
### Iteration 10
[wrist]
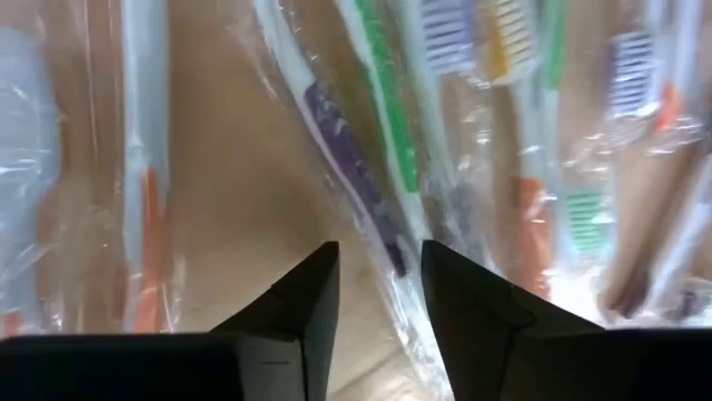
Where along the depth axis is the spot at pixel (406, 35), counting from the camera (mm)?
99 mm
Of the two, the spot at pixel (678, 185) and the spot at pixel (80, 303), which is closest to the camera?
the spot at pixel (80, 303)
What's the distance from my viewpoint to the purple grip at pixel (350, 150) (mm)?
102 mm
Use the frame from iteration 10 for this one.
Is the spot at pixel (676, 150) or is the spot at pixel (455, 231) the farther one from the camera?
the spot at pixel (676, 150)
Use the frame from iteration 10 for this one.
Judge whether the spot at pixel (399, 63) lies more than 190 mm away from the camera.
no

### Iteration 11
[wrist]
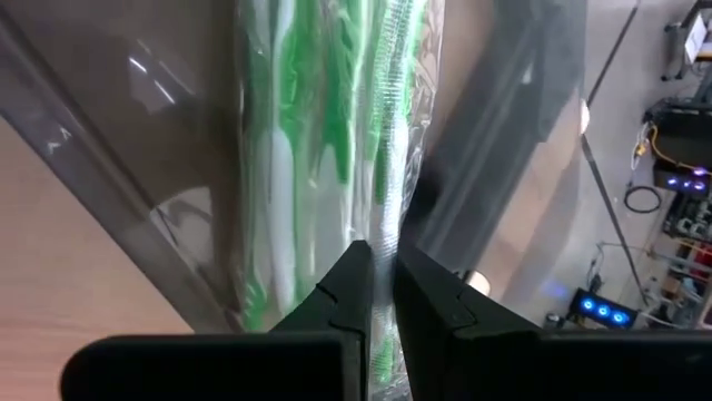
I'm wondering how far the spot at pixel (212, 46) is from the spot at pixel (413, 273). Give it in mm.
98 mm
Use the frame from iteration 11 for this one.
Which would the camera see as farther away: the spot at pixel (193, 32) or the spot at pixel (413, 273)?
the spot at pixel (193, 32)
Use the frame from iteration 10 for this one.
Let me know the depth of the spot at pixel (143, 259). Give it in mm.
93 mm
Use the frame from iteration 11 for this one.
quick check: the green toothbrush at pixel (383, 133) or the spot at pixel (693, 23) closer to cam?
the green toothbrush at pixel (383, 133)
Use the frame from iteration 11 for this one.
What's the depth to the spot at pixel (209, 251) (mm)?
140 mm
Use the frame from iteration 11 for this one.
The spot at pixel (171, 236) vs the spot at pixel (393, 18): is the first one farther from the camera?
yes
